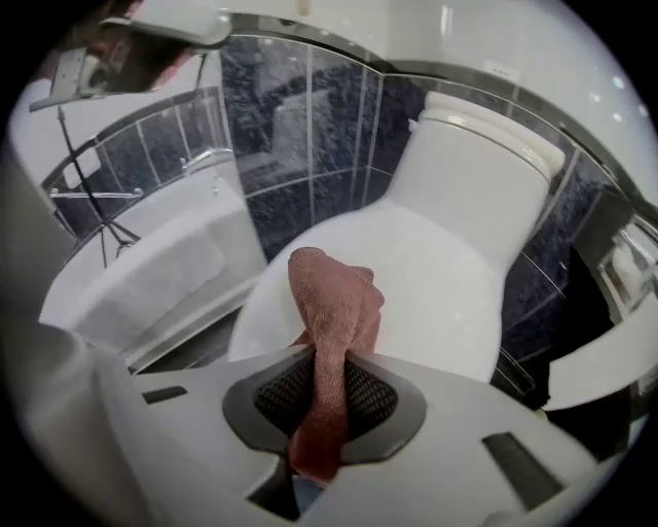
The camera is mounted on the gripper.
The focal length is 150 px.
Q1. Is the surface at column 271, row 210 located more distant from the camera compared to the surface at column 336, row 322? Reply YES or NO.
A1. YES

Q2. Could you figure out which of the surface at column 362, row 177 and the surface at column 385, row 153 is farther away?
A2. the surface at column 362, row 177

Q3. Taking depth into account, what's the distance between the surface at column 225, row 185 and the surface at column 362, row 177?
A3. 59 centimetres

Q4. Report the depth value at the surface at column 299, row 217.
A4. 56 centimetres

